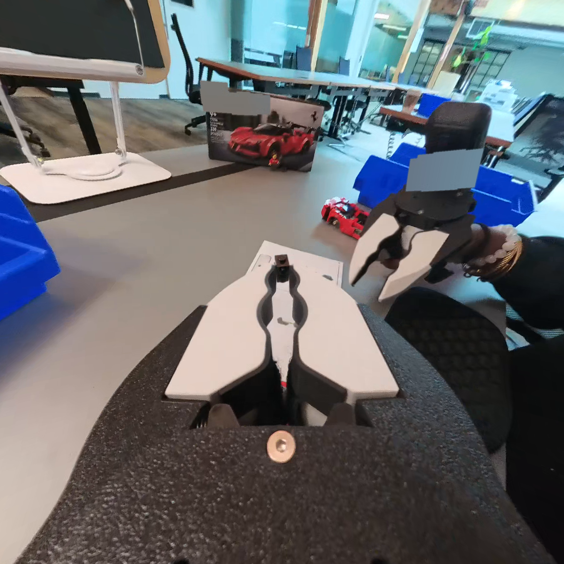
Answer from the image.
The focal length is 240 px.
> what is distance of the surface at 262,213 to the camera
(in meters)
0.435
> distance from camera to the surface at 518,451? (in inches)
7.8
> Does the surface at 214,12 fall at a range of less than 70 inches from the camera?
nope
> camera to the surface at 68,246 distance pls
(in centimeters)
29.5
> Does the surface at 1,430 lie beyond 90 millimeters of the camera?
yep
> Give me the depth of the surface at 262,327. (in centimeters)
8.5
